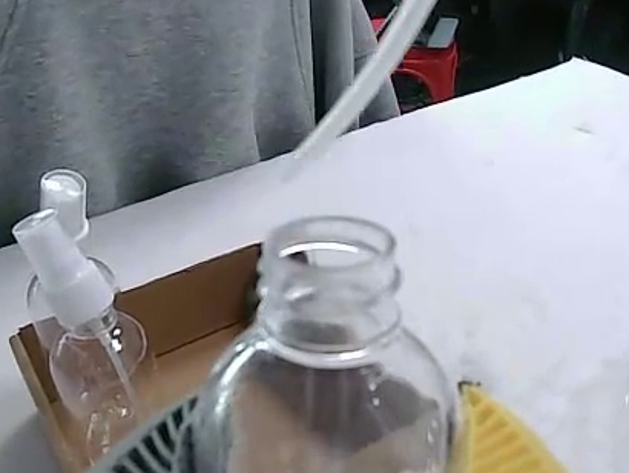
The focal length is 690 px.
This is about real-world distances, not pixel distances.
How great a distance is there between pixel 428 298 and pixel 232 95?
9.66 inches

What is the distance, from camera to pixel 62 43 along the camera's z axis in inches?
18.64

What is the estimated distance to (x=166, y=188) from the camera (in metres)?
0.582

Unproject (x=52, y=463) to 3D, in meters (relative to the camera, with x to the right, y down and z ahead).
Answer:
(-0.132, 0.114, 0.346)

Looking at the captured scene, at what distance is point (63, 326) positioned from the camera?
27.3cm

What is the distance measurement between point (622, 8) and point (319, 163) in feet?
3.897

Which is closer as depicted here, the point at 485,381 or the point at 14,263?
the point at 485,381

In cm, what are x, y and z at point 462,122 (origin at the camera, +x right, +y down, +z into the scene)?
(14.0, -10.8, 66.3)

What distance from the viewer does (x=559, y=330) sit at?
412mm

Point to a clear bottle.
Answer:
(329, 352)

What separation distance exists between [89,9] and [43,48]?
4.2 centimetres

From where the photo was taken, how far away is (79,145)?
51.1 centimetres

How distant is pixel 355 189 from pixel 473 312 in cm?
17.4

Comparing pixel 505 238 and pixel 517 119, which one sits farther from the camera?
pixel 517 119

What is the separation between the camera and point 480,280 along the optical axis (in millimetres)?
457

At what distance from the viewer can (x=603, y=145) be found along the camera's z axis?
610mm

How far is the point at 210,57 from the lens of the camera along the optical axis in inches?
21.61
